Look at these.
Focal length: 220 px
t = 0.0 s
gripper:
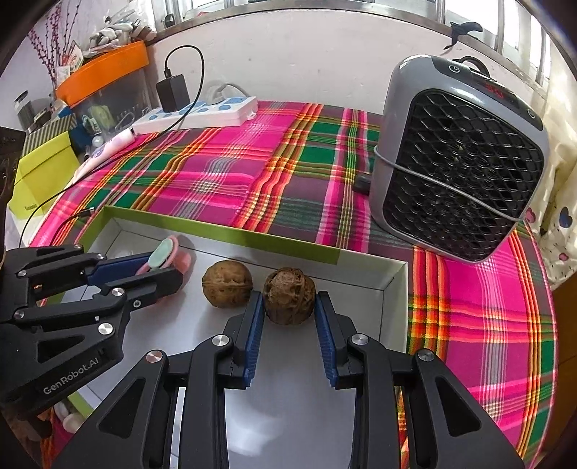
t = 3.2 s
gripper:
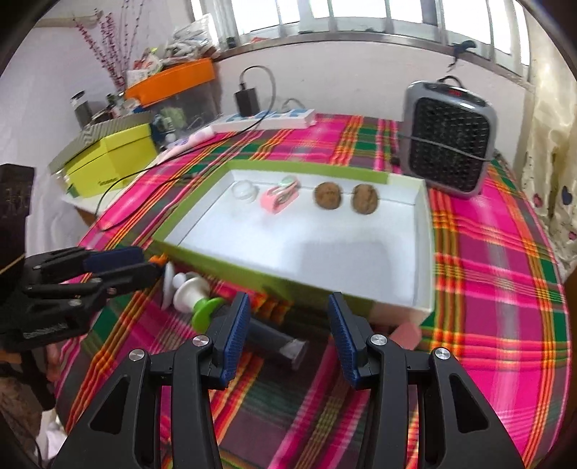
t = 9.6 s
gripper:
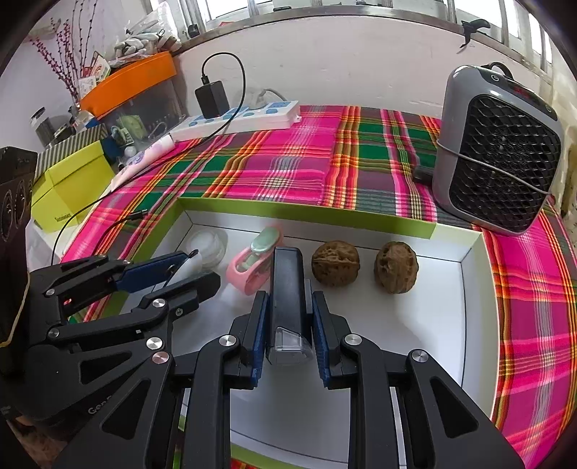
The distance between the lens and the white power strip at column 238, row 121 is twelve inches.
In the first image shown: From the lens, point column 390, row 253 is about six inches away.
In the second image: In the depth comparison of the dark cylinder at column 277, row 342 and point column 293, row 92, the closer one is the dark cylinder at column 277, row 342.
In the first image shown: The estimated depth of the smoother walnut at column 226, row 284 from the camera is five inches.
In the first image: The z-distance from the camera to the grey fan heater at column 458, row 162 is three inches.
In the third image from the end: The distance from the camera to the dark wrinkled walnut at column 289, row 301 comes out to four inches.
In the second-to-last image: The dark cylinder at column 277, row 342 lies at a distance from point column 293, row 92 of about twenty-four inches.
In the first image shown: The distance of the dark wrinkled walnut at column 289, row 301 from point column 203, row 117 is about twelve inches.
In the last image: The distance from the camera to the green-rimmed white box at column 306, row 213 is six inches.
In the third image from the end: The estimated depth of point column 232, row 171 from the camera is eight inches.
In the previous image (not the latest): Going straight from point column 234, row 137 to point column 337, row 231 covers fourteen inches.
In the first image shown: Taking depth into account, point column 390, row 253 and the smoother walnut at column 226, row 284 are four inches apart.
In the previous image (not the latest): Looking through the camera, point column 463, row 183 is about seven inches away.
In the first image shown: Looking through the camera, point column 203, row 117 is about eleven inches away.
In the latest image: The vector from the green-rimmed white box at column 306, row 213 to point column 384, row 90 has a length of sixteen inches.
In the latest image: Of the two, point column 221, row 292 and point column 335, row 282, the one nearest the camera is point column 335, row 282.
